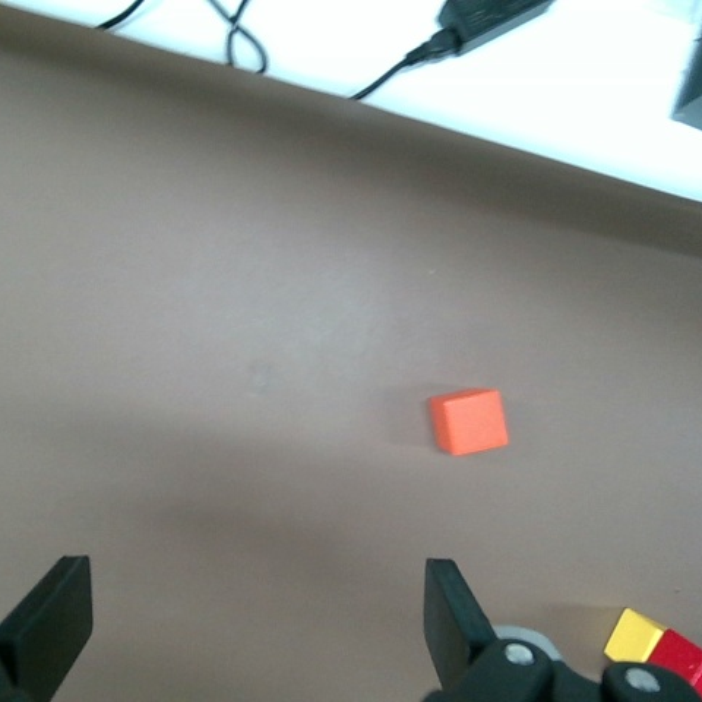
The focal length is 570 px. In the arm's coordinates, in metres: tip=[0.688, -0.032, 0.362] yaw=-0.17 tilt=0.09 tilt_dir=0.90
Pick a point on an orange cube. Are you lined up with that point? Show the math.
Orange cube: at (468, 417)
Going straight down, the gripper lands at: (269, 419)
Gap right in the picture ≈ 0.176 m
Gap up in the picture ≈ 0.003 m
Picture right, in the arm's axes = (cos(yaw), sin(yaw)) = (cos(-0.17), sin(-0.17)) = (0.986, -0.169)
Picture up, in the arm's axes = (-sin(yaw), cos(yaw)) = (0.169, 0.986)
Move = gap right * picture right + gap up * picture up = 0.176 * (0.986, -0.169) + 0.003 * (0.169, 0.986) = (0.174, -0.027) m
Goal = tip + move = (0.688, -0.032) + (0.174, -0.027) = (0.862, -0.059) m
Length of the move = sqrt(0.174^2 + (-0.027)^2) = 0.176 m
Lined up (within 0.02 m)? 0.176 >= 0.02, so no
